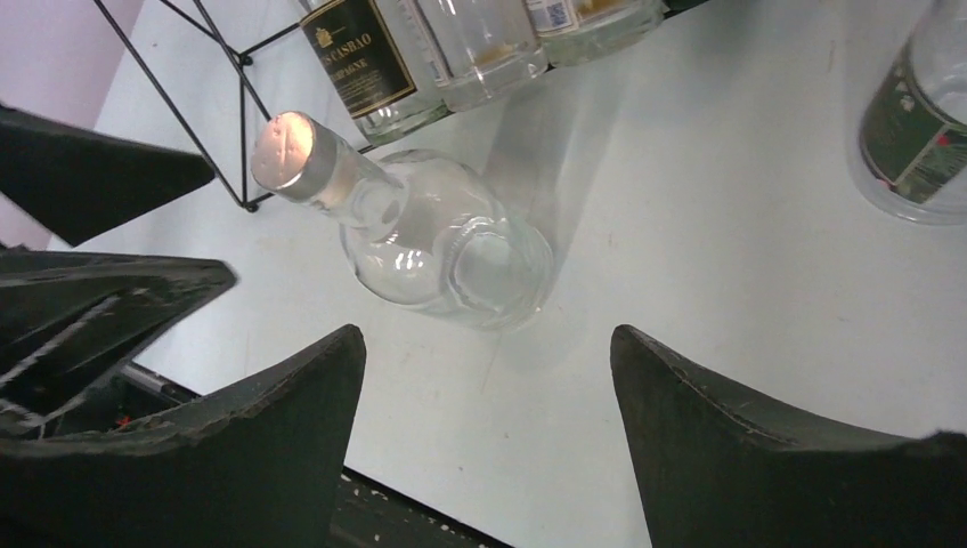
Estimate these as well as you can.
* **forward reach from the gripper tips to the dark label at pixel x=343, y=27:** 0.28 meters
